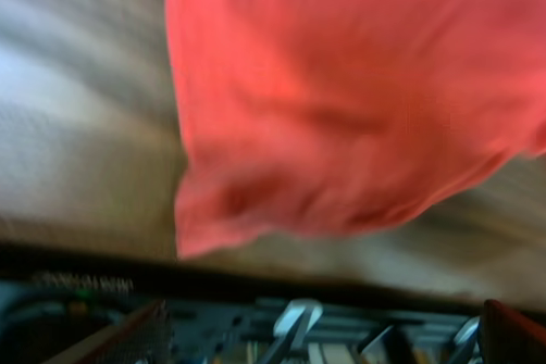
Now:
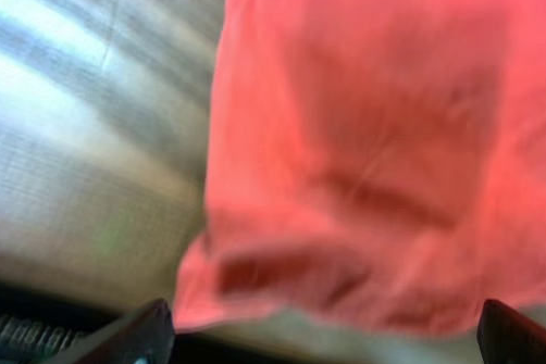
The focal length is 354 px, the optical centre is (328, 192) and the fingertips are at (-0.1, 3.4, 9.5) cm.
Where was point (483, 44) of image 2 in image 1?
out of view
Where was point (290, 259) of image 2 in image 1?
[263, 180]
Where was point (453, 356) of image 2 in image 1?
[425, 256]
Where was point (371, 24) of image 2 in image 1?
out of view
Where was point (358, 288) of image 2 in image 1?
[320, 196]
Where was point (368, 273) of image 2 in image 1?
[325, 181]
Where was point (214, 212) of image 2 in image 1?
[192, 150]
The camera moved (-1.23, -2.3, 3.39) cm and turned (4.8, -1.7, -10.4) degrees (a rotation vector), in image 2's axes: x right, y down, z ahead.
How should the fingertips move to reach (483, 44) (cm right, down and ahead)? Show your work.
Match in image 1: out of view, so can't triangulate
Depth ≈ 11.2 cm
Right of the camera = (x − centre x) × depth ÷ focal length = (483 − 328) × 11.2 ÷ 354 = 4.9 cm
Down from the camera = (y − centre y) × depth ÷ focal length = (44 − 192) × 11.2 ÷ 354 = -4.7 cm
Offset = (right, down, depth) − fingertips = (4.9, -4.7, 11.2) − (-0.1, 3.4, 9.5) = (5.0, -8.1, 1.7) cm
If I closed now, would that point be between the fingertips? no
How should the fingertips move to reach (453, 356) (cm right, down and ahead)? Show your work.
Match in image 1: (425, 256)
Lens distortion: small
Without the rotation = (425, 256) rotated by (-4.8, 1.7, 10.4) degrees = (422, 306)
Shift in y = 306 − 356 = -50 px
Pixels from centre = 306 − 192 = 114 px
Depth = (focal length × move down − pixels from centre × move ahead) ÷ shift = (354 × (-2.3) − 114 × 3.39) ÷ (-50) = (-814.2 − 386.46) ÷ (-50) = -1200.66 ÷ (-50) = 24.0 cm
Right of the camera ≈ 8.6 cm
Down from the camera ≈ 11.3 cm
Offset = (right, down, depth) − fingertips = (8.6, 11.3, 24.0) − (-0.1, 3.4, 9.5) = (8.7, 7.9, 14.5) cm
If I closed now, would that point be between the fingertips? no
